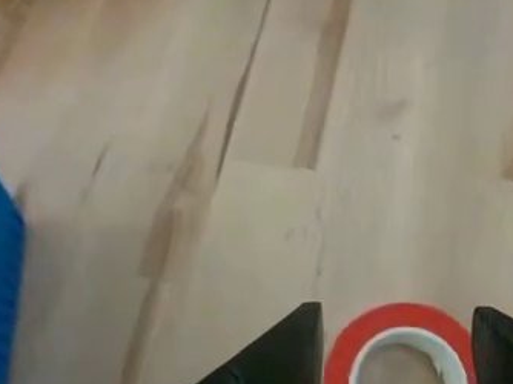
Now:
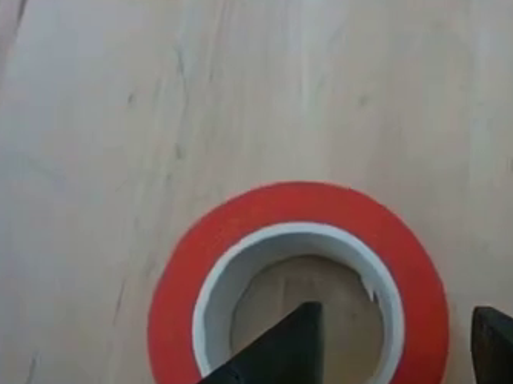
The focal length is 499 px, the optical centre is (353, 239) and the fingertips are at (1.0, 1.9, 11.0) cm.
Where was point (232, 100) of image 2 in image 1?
[353, 241]
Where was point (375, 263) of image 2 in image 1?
[450, 353]
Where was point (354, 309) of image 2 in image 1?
[427, 379]
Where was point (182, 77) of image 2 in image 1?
[320, 223]
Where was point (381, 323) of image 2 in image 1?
out of view
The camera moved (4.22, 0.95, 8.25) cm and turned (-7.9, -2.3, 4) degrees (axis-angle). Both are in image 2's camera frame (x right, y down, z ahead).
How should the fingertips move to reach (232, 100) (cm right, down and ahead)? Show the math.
Same point in image 1: (353, 241)
Lens distortion: small
Corrected for the turn = (353, 241) rotated by (7.9, 2.3, -4) degrees = (371, 171)
Disparity in x = 371 - 232 = 139 px
Pixels from centre = 371 - 353 = 18 px
Depth = (focal length * move right - pixels from centre * move ahead) / disparity = (499 * 4.22 - 18 * 8.25) / 139 = (2105.78 - 148.5) / 139 = 1957.28 / 139 = 14.1 cm
Right of the camera = (x - centre x) * depth / focal length = (232 - 353) * 14.1 / 499 = -3.4 cm
Down from the camera = (y - centre y) * depth / focal length = (100 - 239) * 14.1 / 499 = -3.9 cm
Offset = (right, down, depth) - fingertips = (-3.4, -3.9, 14.1) - (1.0, 1.9, 11.0) = (-4.4, -5.8, 3.1) cm
Between the fingers? no
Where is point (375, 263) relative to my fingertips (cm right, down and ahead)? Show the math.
Same point in image 1: (450, 353)
Lens distortion: small
Corrected for the turn = (450, 353) rotated by (7.9, 2.3, -4) degrees = (474, 276)
Disparity in x = 474 - 375 = 99 px
Pixels from centre = 474 - 353 = 121 px
Depth = (focal length * move right - pixels from centre * move ahead) / disparity = (499 * 4.22 - 121 * 8.25) / 99 = (2105.78 - 998.25) / 99 = 1107.53 / 99 = 11.2 cm
Right of the camera = (x - centre x) * depth / focal length = (375 - 353) * 11.2 / 499 = 0.5 cm
Down from the camera = (y - centre y) * depth / focal length = (263 - 239) * 11.2 / 499 = 0.5 cm
Offset = (right, down, depth) - fingertips = (0.5, 0.5, 11.2) - (1.0, 1.9, 11.0) = (-0.5, -1.4, 0.2) cm
Between the fingers? maybe
